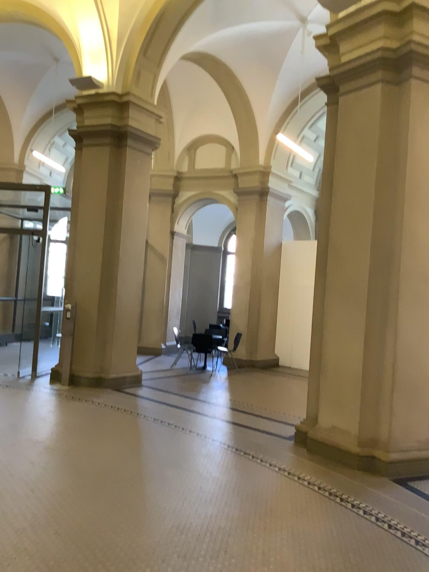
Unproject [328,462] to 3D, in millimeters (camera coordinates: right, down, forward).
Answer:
(1152, 1834, 4777)

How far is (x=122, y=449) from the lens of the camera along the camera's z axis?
4.68 m

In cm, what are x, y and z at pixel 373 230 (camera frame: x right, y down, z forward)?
(165, -51, 492)

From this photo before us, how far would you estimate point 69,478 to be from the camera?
3916mm

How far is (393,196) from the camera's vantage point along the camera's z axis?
482cm

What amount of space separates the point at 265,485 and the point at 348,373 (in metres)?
1.49

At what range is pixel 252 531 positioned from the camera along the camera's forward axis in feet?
10.7

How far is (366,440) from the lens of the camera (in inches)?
190

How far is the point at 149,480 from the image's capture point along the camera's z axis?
13.1 ft

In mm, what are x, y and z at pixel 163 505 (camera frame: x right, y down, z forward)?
(-378, 1684, 3559)

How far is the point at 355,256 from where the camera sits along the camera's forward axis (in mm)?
4996

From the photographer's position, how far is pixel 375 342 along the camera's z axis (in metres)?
4.82

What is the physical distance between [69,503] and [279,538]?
153 cm

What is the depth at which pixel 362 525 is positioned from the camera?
3.50 metres
